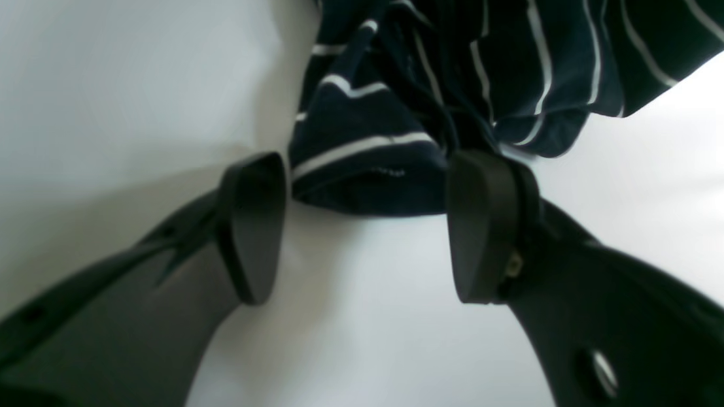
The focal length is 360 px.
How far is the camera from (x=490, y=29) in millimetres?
142

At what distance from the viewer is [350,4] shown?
0.128 metres

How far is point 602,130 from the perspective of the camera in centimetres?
20.5

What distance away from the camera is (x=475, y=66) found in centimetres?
14.6

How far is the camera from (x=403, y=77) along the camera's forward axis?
136 millimetres

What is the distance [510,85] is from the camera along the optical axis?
14.3 centimetres
